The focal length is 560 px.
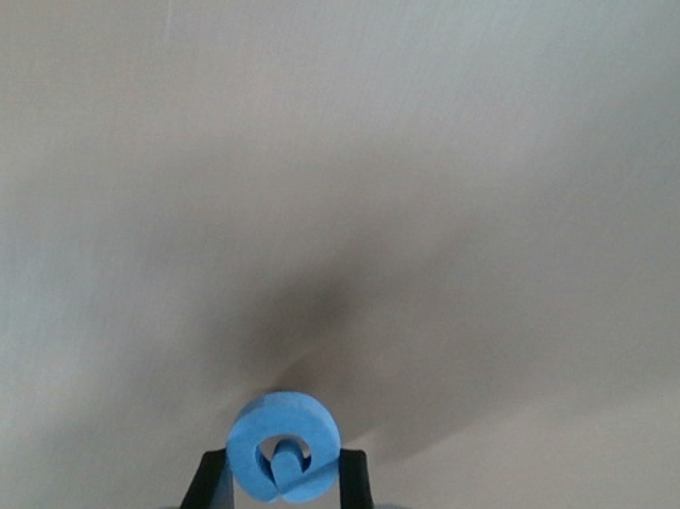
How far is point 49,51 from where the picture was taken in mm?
147

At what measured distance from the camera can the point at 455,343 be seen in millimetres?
165

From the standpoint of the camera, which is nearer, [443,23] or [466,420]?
[443,23]

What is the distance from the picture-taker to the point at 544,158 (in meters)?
0.153

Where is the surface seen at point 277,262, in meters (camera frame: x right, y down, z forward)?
(-0.018, 0.002, 0.159)

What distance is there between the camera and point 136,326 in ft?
0.536

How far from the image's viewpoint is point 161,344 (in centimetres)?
16.5

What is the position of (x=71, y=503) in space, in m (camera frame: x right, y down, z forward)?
(-0.088, 0.082, 0.177)

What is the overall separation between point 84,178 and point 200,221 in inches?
1.35

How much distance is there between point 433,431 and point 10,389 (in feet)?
0.432

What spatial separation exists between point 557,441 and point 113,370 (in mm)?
138

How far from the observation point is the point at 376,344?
0.540ft

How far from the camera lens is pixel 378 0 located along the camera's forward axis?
145mm

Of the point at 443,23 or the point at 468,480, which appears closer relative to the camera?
the point at 443,23

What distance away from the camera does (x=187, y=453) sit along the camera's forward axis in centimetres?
17.3

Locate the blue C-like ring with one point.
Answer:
(284,447)

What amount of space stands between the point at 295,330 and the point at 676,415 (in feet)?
0.387
